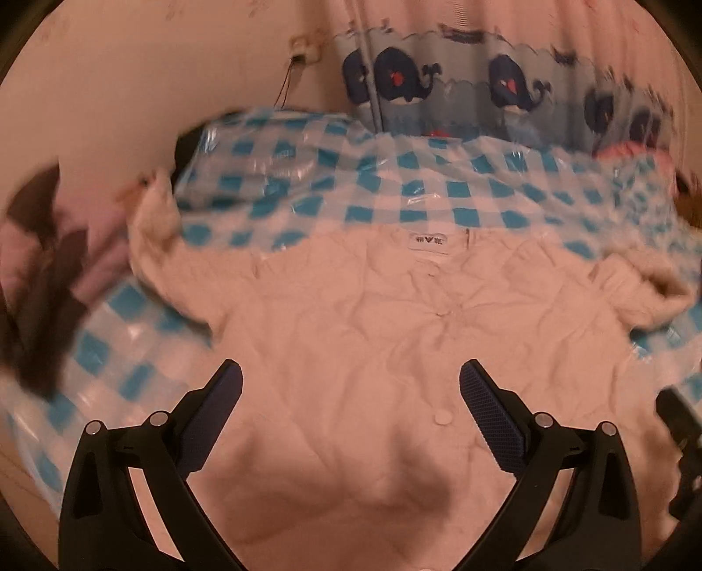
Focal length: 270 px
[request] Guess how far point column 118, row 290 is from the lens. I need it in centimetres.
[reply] About 31.0 centimetres
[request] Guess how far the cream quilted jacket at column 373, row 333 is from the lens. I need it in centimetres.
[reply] About 26.0 centimetres
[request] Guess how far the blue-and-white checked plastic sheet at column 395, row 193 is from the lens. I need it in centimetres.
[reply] About 58.9 centimetres
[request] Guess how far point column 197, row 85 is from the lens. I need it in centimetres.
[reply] About 64.9 centimetres
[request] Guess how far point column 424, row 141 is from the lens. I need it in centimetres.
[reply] About 65.3 centimetres
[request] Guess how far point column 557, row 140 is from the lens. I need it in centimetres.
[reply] About 70.3 centimetres
